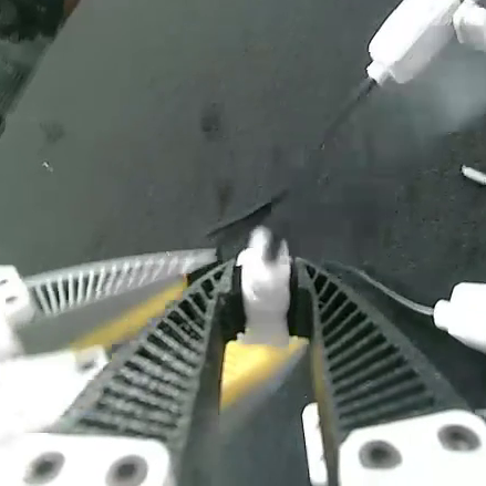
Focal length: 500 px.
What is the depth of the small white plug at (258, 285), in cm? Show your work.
Physical size ≈ 1.2 cm
Edge pixels: (240, 284), (289, 287)
Apparent size = √((289 − 240)² + (287 − 284)²) = 49 px
Depth = focal length × physical size ÷ apparent size = 500 × 1.2 ÷ 49 = 12.2 cm
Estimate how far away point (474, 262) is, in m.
0.211
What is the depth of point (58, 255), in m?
0.396
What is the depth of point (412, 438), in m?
0.076
